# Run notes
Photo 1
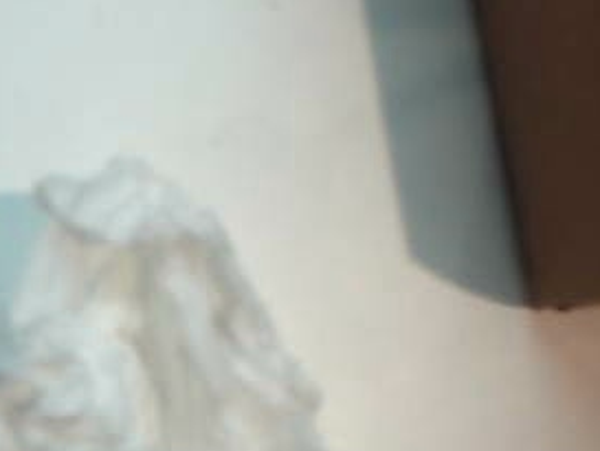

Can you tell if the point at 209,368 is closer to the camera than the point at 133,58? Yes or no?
Yes
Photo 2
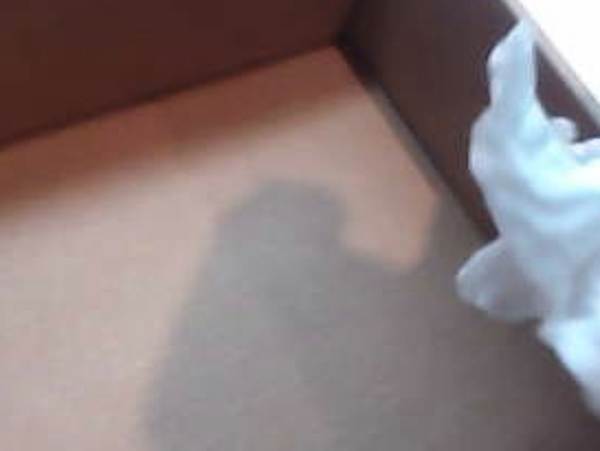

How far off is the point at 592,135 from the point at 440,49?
Approximately 0.053 m
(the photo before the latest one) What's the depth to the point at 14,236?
Approximately 0.119 m
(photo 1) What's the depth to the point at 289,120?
Approximately 0.131 m
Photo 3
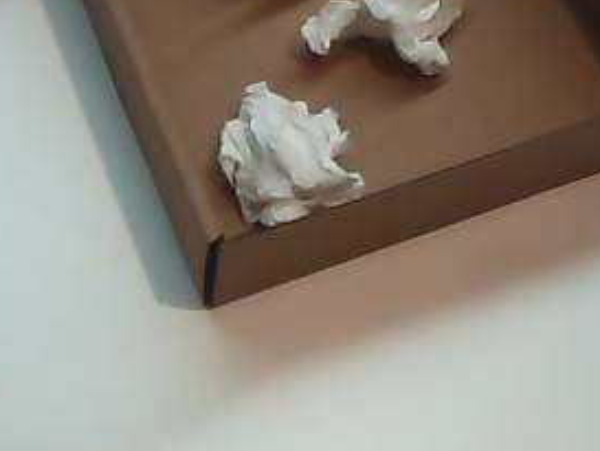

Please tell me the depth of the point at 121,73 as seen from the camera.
Approximately 0.356 m
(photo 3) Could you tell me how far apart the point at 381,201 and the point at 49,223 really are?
Approximately 0.124 m
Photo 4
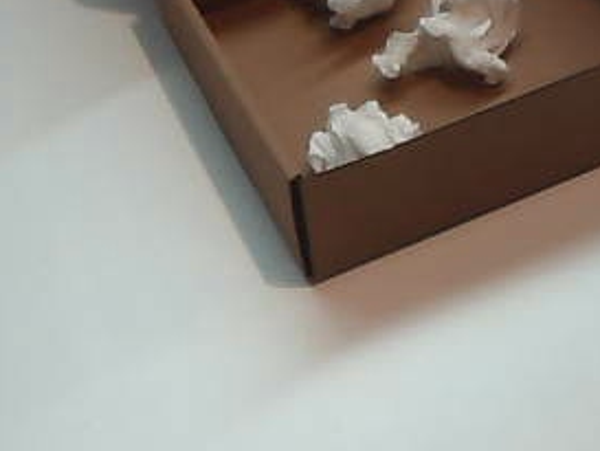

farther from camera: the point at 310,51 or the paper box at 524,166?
The point at 310,51
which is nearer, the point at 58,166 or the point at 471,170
The point at 471,170
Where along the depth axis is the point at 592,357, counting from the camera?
Approximately 0.367 m
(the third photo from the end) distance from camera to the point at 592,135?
Approximately 0.227 m
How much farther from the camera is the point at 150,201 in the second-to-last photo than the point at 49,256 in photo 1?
0.268 m
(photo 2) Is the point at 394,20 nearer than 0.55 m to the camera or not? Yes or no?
Yes
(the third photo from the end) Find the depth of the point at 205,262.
Approximately 0.253 m
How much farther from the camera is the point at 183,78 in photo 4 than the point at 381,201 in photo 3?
0.161 m
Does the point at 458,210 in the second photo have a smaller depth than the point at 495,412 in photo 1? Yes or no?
No
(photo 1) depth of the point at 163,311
Approximately 0.103 m
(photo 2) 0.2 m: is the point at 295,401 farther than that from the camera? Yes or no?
Yes
